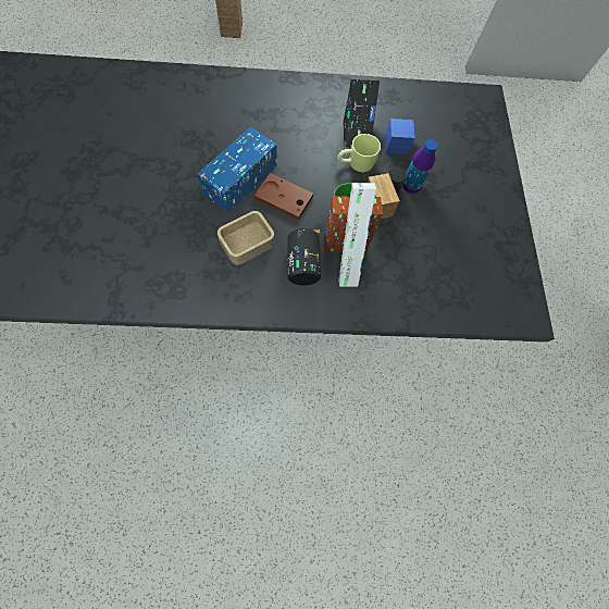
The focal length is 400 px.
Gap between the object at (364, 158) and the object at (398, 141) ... 39 millimetres
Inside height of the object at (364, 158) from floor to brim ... 58 millimetres
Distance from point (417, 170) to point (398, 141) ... 130 millimetres
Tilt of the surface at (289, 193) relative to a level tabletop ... 0 deg
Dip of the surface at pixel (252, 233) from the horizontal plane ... 0 deg
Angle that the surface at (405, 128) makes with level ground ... 0 deg
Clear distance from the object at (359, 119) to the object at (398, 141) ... 41 millimetres
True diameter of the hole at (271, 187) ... 39 millimetres
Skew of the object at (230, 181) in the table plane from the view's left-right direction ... 52 deg
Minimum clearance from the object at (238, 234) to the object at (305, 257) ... 32 millimetres
